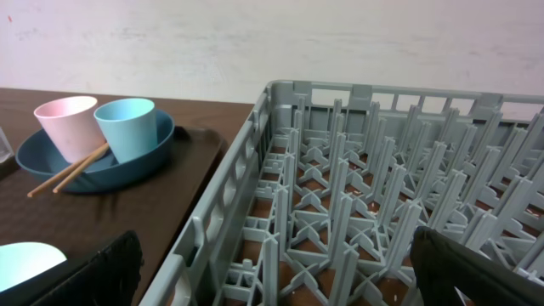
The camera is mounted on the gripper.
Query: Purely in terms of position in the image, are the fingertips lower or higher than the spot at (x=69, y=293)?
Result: Higher.
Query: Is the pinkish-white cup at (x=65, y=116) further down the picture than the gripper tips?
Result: No.
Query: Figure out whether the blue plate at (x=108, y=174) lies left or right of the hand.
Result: left
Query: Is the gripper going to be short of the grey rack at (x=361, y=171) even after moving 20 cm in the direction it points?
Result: Yes.
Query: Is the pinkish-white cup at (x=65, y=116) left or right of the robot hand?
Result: left
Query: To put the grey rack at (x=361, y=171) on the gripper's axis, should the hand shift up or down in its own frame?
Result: down
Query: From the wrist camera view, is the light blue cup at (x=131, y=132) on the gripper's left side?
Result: Yes.
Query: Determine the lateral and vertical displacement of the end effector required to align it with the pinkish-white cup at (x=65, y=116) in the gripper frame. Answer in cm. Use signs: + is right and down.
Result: (-26.5, 3.3)
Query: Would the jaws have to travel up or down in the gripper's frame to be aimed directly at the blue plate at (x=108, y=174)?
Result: down
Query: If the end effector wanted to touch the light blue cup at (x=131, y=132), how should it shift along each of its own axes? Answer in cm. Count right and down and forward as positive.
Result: (-18.0, 5.3, 26.0)
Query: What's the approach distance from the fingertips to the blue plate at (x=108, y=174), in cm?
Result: 22.0
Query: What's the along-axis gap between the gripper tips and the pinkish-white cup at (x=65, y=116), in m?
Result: 0.265
